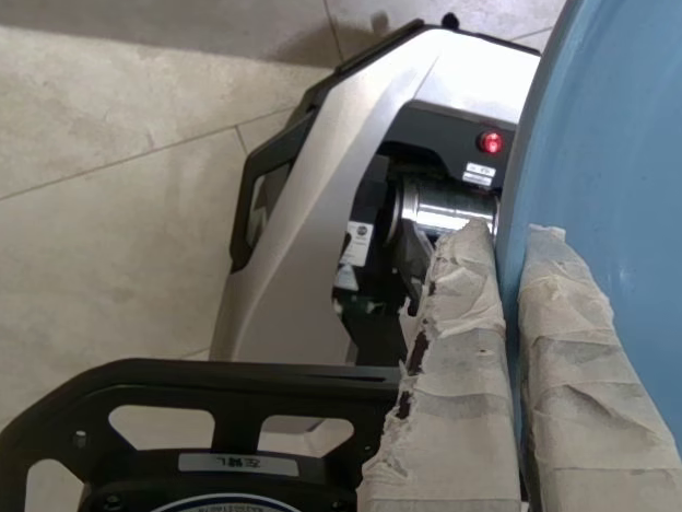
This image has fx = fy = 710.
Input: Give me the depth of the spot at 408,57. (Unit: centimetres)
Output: ~79.4 centimetres
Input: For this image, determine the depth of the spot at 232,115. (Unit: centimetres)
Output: ~108.1 centimetres
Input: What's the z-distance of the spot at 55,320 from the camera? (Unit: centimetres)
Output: ~115.1 centimetres
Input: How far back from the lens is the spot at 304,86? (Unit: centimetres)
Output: ~106.9 centimetres
